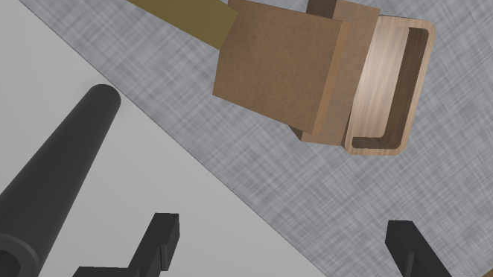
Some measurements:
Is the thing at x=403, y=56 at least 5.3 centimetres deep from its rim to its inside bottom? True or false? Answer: False.
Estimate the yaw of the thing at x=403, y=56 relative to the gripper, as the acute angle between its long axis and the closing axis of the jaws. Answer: 86°.
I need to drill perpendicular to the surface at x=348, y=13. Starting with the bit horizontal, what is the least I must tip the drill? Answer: 90°.
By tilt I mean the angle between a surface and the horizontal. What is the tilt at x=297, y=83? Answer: 47°.
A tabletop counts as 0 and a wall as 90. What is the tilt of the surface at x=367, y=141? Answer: 89°.
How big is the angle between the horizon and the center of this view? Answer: 66°.
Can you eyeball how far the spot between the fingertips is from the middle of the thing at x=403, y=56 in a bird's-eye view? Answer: 18.4 centimetres.
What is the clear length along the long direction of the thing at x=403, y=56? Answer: 13.6 centimetres.
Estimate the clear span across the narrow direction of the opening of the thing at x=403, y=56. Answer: 6.1 centimetres.
